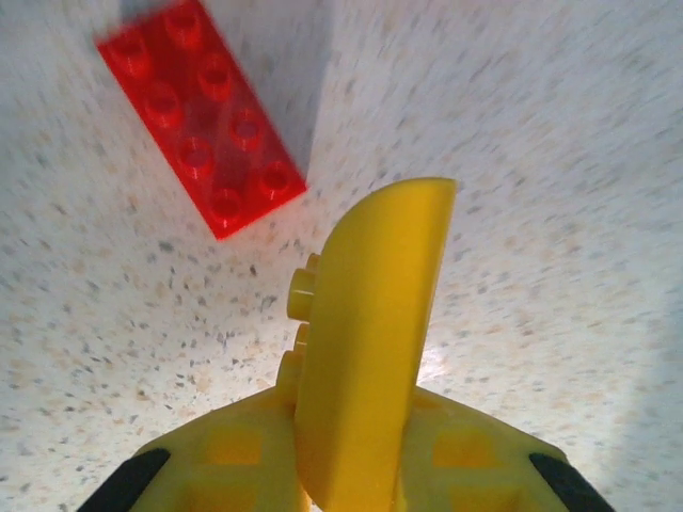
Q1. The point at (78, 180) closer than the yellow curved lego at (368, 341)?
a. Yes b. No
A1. b. No

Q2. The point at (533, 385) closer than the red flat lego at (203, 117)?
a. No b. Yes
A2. a. No

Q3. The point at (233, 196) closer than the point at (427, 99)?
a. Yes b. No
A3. a. Yes

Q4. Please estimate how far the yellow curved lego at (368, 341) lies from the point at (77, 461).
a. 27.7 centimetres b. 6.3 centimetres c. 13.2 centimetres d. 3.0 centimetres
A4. c. 13.2 centimetres

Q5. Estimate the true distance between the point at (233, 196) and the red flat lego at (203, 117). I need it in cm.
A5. 2.3 centimetres.

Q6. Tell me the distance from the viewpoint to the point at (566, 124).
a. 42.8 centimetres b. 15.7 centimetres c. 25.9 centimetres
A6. b. 15.7 centimetres

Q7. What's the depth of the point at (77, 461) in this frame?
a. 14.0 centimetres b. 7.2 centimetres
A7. a. 14.0 centimetres

